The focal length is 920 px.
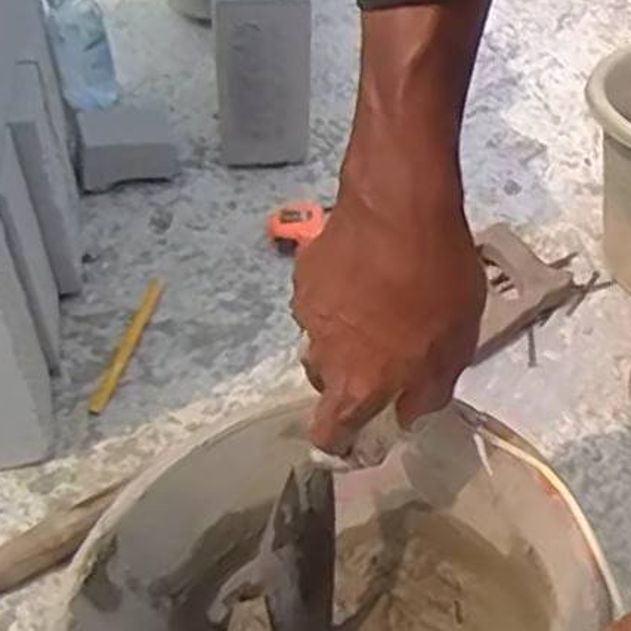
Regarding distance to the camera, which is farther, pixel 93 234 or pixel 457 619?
pixel 93 234

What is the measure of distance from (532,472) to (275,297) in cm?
46.5

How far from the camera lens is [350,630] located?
571 millimetres

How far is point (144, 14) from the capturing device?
130.6 centimetres

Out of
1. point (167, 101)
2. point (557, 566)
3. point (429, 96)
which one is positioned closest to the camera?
point (429, 96)

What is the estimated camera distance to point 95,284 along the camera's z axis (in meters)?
0.932

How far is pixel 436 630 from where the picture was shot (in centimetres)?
57.4

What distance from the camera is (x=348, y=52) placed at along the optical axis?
4.051 ft

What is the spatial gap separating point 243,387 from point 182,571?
0.277 meters

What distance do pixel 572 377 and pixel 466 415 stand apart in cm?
35.2

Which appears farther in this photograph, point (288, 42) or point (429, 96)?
point (288, 42)

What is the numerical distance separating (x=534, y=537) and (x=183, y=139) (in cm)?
72.2

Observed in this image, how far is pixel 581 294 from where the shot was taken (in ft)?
2.965

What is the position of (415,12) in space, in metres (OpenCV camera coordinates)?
(0.039, -0.117, 0.350)

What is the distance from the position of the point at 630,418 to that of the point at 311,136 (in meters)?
0.510

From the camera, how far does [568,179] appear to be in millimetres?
1037

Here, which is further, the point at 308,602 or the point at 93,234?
the point at 93,234

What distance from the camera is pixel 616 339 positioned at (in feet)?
2.825

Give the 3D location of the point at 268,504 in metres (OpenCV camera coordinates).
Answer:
(-0.029, 0.121, 0.603)

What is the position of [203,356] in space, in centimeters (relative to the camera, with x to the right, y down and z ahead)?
(-10.1, 3.7, 86.3)

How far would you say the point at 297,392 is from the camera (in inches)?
32.96

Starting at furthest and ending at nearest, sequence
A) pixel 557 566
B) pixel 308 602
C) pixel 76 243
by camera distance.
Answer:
pixel 76 243 → pixel 308 602 → pixel 557 566

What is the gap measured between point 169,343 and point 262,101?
0.294 m
